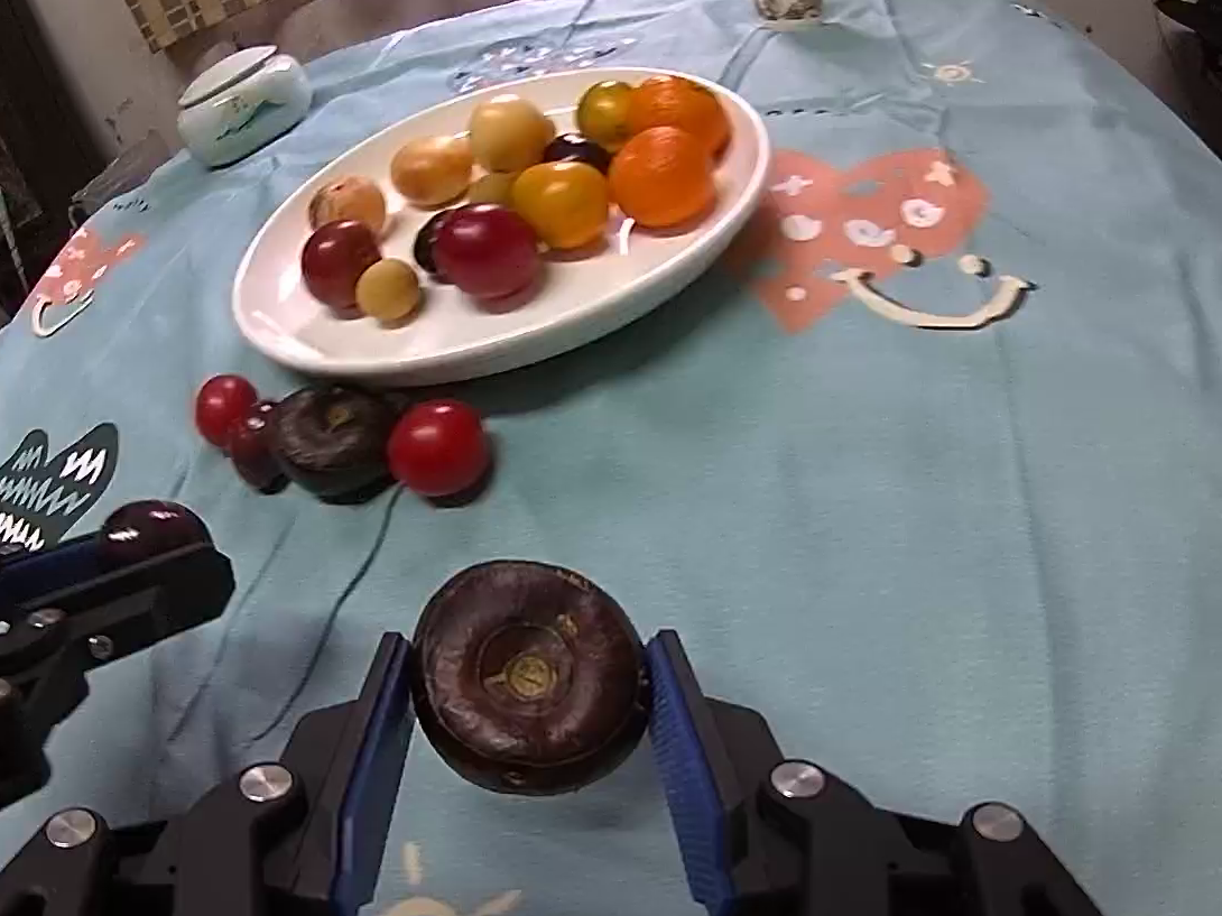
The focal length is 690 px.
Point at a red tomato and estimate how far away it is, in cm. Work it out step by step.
Position in the image: (441, 440)
Edge pixels: (389, 465), (485, 433)
Size in pixels = √((485 - 389)² + (465 - 433)²) = 101 px
Physical size ≈ 3.2 cm
Distance = focal length · physical size / size in pixels = 690 · 3.2 / 101 = 21.9 cm
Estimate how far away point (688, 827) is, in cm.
8.2
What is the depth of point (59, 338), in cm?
43.3
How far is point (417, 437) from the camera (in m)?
0.210
